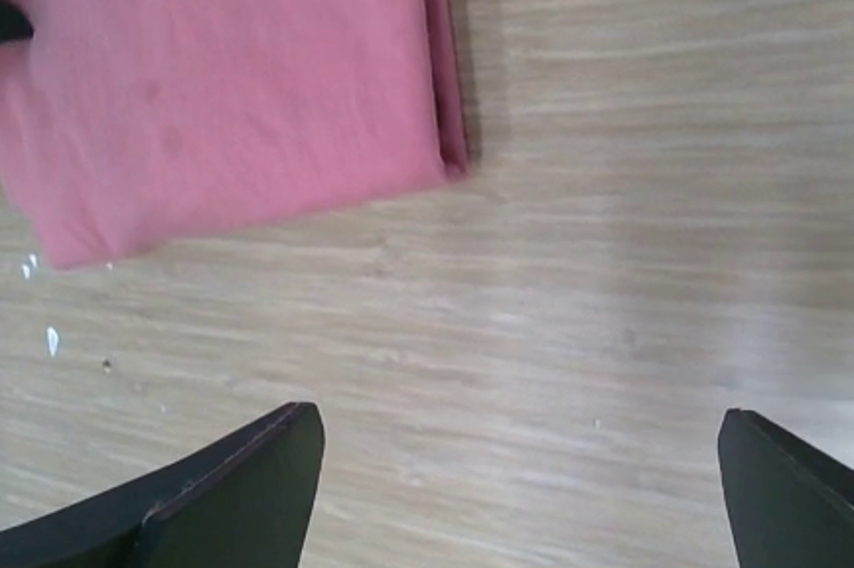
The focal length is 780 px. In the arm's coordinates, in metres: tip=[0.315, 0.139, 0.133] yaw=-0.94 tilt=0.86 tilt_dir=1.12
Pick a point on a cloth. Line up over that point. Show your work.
Cloth: at (239, 58)
Spot straight below the gripper: (695, 338)
Gap right in the picture: about -0.182 m
Gap up in the picture: about 0.102 m
Picture right, in the arm's axes = (cos(yaw), sin(yaw)) = (cos(-0.94), sin(-0.94)) = (0.590, -0.808)
Picture up, in the arm's axes = (-sin(yaw), cos(yaw)) = (0.808, 0.590)
Move = gap right * picture right + gap up * picture up = -0.182 * (0.590, -0.808) + 0.102 * (0.808, 0.590) = (-0.025, 0.207) m
Target = tip + move = (0.315, 0.139) + (-0.025, 0.207) = (0.290, 0.346) m
Distance to move = sqrt((-0.025)^2 + 0.207^2) = 0.209 m
Lined up already (within 0.02 m)? 0.209 >= 0.02, so no
